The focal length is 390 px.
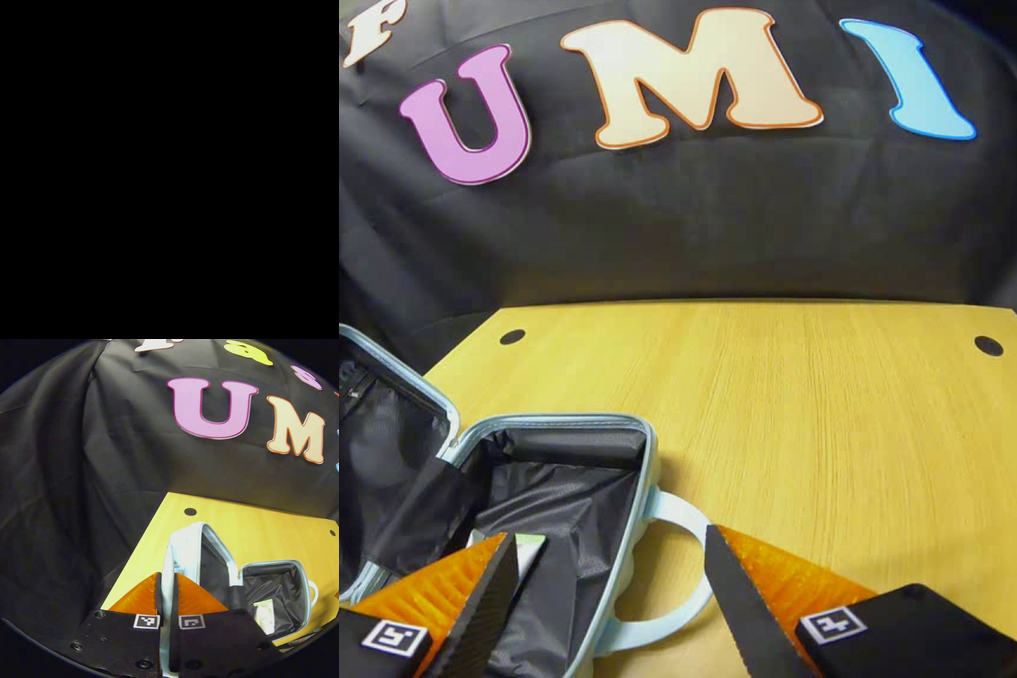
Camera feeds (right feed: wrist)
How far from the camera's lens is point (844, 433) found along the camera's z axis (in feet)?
1.341

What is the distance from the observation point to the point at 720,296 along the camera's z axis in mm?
733

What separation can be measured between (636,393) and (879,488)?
345mm

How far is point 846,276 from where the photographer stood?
2.146 feet

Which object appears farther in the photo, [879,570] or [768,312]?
[768,312]

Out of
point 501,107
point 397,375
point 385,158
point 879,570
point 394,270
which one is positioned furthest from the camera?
point 394,270

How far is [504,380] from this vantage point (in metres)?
0.585

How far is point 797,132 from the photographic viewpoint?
0.516 m

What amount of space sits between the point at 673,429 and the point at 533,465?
0.175 metres

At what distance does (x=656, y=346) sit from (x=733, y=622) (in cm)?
54.3

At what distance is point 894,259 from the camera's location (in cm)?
61.2

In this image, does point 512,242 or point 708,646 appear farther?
point 512,242

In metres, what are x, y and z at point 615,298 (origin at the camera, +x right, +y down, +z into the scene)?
(-0.126, -0.094, 0.765)

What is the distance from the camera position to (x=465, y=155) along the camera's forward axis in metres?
0.580

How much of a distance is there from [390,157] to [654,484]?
0.909 m

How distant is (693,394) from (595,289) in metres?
0.371

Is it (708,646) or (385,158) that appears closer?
(708,646)

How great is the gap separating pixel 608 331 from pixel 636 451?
36.7 cm

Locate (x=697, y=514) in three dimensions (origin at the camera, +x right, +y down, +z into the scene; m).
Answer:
(0.022, 0.163, 0.286)

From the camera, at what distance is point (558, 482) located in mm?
366

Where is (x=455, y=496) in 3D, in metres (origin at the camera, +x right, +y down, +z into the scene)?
(-0.222, 0.181, 0.306)

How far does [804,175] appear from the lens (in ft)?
1.831

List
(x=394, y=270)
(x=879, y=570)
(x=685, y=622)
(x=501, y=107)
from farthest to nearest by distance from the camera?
1. (x=394, y=270)
2. (x=501, y=107)
3. (x=879, y=570)
4. (x=685, y=622)
